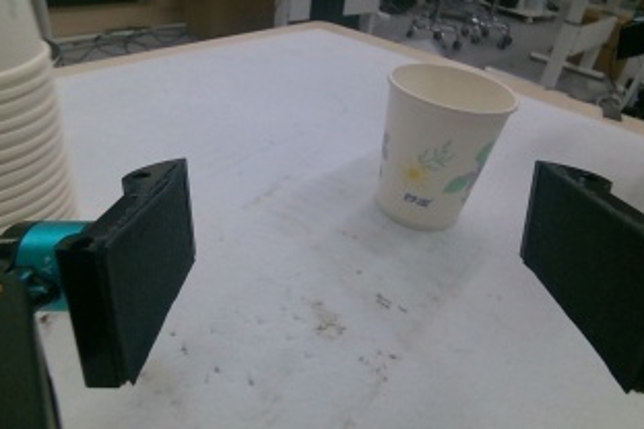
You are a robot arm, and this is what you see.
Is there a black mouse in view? No.
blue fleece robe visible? No.
